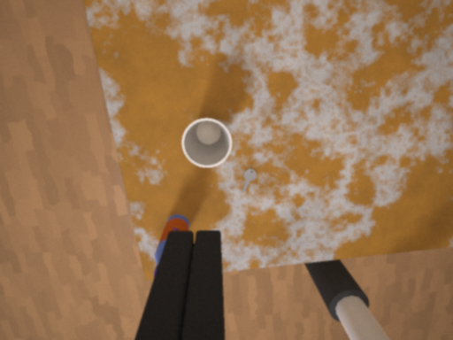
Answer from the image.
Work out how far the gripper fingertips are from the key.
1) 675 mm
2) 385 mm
2

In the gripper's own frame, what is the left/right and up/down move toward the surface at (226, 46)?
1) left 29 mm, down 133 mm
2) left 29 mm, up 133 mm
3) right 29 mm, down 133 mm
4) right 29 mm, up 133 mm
4

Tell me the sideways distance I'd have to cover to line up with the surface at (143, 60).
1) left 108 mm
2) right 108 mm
1

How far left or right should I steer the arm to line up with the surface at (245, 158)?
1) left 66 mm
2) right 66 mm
2

